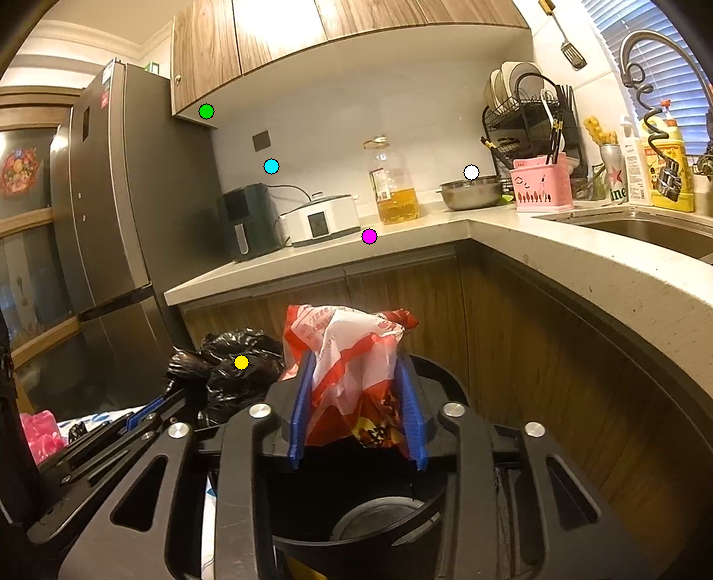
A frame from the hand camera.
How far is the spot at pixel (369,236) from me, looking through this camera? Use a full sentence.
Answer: The range from the camera to the spot at pixel (369,236) is 68.5 centimetres.
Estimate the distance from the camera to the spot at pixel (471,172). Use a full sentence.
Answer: The photo places the spot at pixel (471,172) at a depth of 108.4 centimetres.
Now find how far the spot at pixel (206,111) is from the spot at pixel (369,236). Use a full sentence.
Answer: The real-world distance between the spot at pixel (369,236) and the spot at pixel (206,111) is approximately 100.6 centimetres.
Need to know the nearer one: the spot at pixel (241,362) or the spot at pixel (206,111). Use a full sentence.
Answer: Looking at the spot at pixel (241,362) and the spot at pixel (206,111), what sits nearer the lens is the spot at pixel (241,362).
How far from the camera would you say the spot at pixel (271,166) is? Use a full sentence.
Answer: The z-distance from the camera to the spot at pixel (271,166) is 118.2 centimetres.
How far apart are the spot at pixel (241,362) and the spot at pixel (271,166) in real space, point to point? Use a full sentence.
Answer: The spot at pixel (241,362) and the spot at pixel (271,166) sit about 127.1 centimetres from each other.
